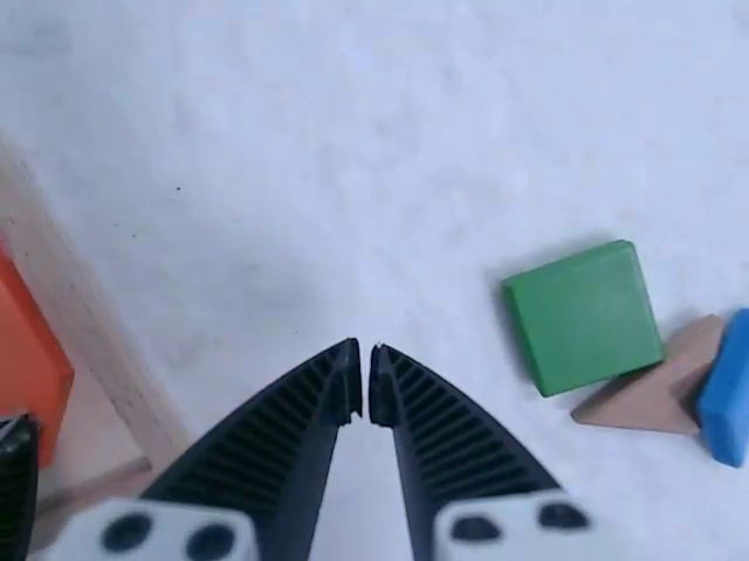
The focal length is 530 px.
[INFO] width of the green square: 3.6 centimeters.
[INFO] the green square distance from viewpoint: 15.2 centimeters.
